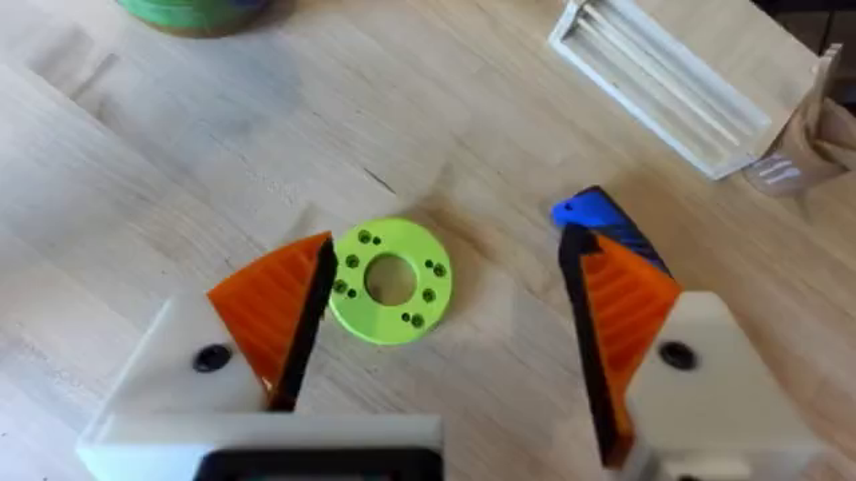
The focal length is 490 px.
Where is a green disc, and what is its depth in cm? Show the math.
Pixel: (388, 325)
Opposite edges: (391, 218), (391, 344)
Span in the image = 344 - 218 = 126 px
True span ≈ 9.0 cm
Depth = focal length · true span / span in the image = 490 · 9.0 / 126 = 35.0 cm
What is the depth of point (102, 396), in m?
0.32
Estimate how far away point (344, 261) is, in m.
0.34
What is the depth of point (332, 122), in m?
0.40
